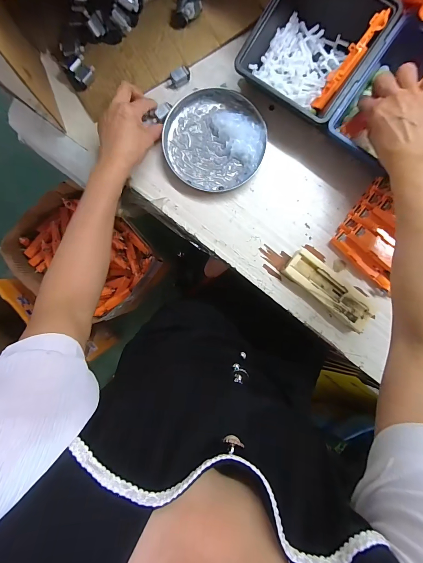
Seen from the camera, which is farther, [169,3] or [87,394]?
[169,3]

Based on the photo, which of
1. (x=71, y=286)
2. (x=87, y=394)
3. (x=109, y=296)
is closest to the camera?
(x=87, y=394)

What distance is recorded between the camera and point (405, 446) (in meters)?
0.21

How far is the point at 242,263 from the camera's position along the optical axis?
0.42 m

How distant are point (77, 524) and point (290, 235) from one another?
384mm

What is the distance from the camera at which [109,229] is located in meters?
0.37

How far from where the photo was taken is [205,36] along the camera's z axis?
0.42m

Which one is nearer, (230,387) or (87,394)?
(87,394)

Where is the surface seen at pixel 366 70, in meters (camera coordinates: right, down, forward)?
(0.196, -0.266, 0.357)

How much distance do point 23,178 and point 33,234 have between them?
71.3 cm

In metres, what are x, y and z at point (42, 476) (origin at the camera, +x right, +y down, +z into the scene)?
(-0.095, 0.110, 0.159)

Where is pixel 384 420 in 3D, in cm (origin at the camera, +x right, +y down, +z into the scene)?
(15.1, 12.2, 24.7)

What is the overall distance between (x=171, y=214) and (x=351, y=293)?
28.2cm

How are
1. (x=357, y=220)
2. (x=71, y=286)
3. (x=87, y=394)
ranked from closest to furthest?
(x=87, y=394) → (x=71, y=286) → (x=357, y=220)

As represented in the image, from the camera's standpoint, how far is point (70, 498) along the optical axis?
162 mm

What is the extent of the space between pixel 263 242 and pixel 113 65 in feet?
1.10

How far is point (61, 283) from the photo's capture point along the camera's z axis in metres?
0.34

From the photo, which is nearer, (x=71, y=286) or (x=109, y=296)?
(x=71, y=286)

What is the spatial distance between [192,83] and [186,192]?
0.528ft

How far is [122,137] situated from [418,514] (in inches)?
17.81

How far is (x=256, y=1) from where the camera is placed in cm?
39.8

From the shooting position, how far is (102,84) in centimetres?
40.8

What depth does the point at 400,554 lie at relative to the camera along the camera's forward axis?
175 millimetres
